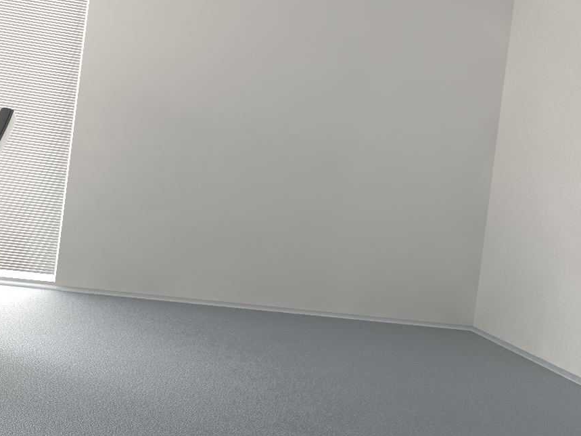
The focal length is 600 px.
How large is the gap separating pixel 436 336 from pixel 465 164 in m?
1.32

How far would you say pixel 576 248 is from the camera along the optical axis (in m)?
3.56

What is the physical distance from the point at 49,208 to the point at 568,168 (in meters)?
3.43

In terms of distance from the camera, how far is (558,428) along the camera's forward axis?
256cm

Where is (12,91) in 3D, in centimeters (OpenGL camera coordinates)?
(-192, 87, -407)

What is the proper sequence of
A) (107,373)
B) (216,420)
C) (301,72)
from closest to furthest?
(216,420) → (107,373) → (301,72)

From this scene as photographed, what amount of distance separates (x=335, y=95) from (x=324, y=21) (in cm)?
54

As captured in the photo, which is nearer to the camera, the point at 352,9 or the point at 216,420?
the point at 216,420

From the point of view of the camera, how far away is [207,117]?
424 cm

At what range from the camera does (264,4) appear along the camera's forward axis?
4.27 metres

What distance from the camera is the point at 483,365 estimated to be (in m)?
3.51

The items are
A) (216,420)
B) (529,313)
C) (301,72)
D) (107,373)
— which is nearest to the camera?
(216,420)

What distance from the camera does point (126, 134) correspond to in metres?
4.15

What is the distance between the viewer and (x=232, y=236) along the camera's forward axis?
431cm

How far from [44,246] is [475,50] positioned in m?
3.47

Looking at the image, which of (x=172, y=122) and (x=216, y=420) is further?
(x=172, y=122)

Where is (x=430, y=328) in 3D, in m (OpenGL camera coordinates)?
(1.03, -0.82, -4.48)

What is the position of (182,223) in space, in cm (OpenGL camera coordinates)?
(-77, -4, -424)

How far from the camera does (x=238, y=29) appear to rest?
4.25m

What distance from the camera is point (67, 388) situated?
2.25 meters

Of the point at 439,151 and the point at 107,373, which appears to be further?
the point at 439,151

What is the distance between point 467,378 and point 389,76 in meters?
2.29

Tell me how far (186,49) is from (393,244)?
2074mm
